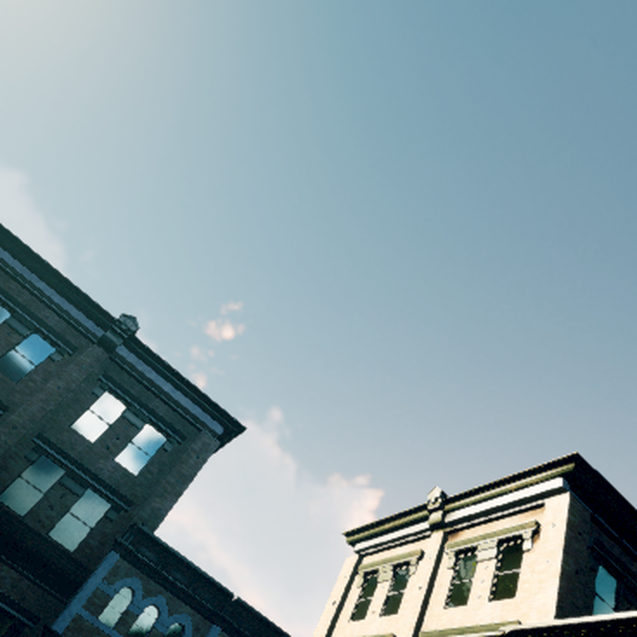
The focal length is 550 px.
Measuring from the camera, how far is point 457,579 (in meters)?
16.7

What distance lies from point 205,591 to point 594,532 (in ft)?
40.4

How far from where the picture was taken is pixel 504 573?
1523 cm

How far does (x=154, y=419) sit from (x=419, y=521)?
34.2 feet

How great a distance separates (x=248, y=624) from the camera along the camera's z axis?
1827 cm

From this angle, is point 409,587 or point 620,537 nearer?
point 620,537

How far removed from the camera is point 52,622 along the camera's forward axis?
53.2ft

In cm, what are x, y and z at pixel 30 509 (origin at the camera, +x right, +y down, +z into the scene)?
(-871, 592, 1745)

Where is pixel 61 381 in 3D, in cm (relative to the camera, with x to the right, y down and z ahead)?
(-861, 223, 1949)

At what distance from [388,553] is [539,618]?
8.68 meters

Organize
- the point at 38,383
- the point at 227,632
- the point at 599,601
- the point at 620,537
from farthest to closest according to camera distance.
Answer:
the point at 38,383, the point at 227,632, the point at 620,537, the point at 599,601

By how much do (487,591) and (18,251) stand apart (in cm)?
1916

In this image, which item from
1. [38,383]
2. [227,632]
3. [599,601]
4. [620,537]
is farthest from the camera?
[38,383]

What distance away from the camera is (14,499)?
57.1 feet

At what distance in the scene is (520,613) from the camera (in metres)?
13.6

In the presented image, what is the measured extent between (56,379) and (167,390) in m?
3.70

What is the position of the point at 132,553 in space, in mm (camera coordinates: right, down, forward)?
(-5688, 7345, 17408)

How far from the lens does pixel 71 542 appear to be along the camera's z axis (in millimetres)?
17593

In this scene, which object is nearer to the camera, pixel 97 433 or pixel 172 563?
pixel 172 563

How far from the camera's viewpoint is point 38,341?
65.7 ft

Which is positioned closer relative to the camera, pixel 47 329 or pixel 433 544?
pixel 433 544

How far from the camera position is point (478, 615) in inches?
580

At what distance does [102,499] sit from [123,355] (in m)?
5.16
